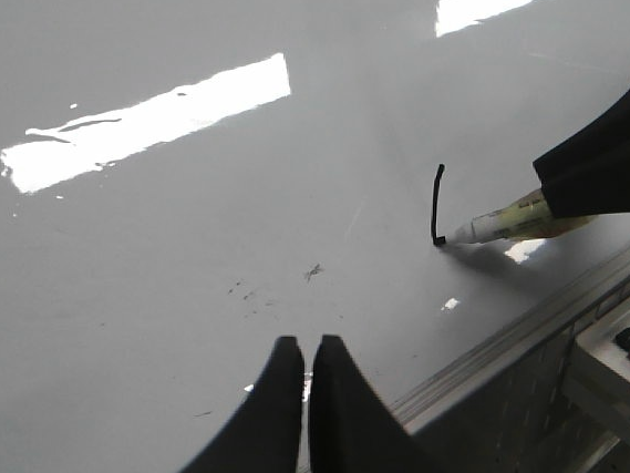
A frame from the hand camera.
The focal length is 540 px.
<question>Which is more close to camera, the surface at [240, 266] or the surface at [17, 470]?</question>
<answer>It looks like the surface at [17, 470] is nearer.</answer>
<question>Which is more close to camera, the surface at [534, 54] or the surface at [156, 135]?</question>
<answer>It looks like the surface at [156, 135] is nearer.</answer>
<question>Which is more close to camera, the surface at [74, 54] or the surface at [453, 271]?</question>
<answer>It looks like the surface at [74, 54] is nearer.</answer>
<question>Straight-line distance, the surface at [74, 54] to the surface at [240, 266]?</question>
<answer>Just about 0.134 meters.</answer>
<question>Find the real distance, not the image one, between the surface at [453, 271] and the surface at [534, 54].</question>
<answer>I get 0.184 meters.</answer>
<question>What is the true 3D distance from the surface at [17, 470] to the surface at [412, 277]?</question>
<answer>Straight line: 0.205 meters.</answer>
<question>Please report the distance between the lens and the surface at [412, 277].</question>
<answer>Depth: 0.306 meters.</answer>
